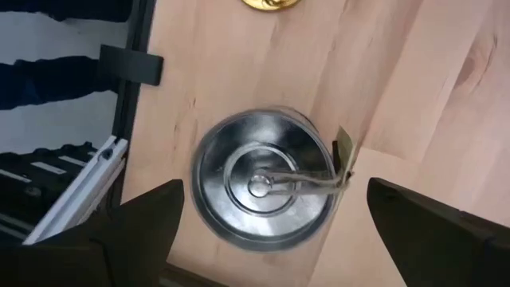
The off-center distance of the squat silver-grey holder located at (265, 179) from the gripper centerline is 0.4 cm left.
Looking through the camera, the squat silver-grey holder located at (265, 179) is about 12.6 cm away.
